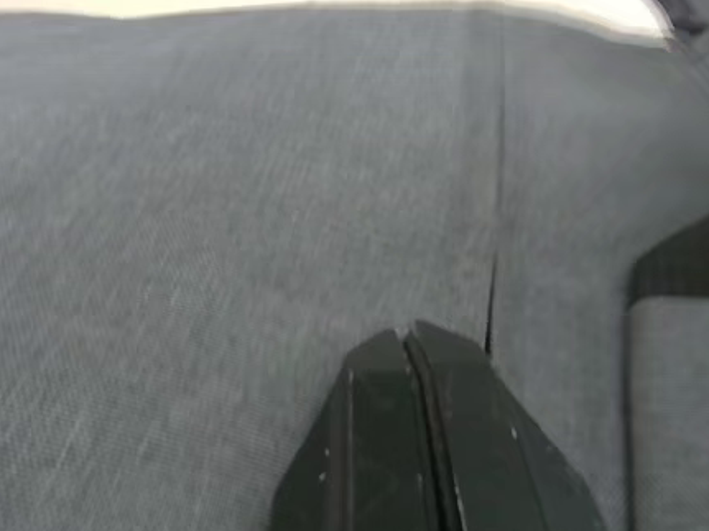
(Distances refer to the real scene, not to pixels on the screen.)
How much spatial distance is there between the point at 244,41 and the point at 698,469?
144mm

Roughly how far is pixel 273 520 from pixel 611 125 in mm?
120

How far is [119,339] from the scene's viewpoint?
0.096 metres

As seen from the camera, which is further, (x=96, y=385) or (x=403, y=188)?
(x=403, y=188)

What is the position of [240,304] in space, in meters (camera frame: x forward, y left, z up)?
(0.104, 0.018, -0.006)

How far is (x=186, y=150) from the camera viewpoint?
12.8 centimetres

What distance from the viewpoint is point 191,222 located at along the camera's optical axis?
0.114 m

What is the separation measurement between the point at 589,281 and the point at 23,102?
0.119 meters

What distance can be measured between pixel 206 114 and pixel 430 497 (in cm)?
10.3

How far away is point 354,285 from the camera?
108 mm

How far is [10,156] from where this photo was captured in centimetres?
12.1

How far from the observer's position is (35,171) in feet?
0.391

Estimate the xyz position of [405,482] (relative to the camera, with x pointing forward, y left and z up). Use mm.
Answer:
(61, -5, -21)

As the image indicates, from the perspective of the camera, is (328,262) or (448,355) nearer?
(448,355)

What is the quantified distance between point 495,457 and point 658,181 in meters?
0.091

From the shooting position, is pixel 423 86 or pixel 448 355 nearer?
pixel 448 355

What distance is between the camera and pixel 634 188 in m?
0.130

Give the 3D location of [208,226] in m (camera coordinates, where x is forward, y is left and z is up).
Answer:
(0.115, 0.026, 0.007)

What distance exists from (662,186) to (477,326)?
0.187 ft

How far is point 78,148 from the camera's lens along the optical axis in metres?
0.125

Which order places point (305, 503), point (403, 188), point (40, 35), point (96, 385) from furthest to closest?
1. point (40, 35)
2. point (403, 188)
3. point (96, 385)
4. point (305, 503)

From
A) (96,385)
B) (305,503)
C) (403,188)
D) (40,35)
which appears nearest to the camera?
(305,503)

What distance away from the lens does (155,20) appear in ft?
0.610
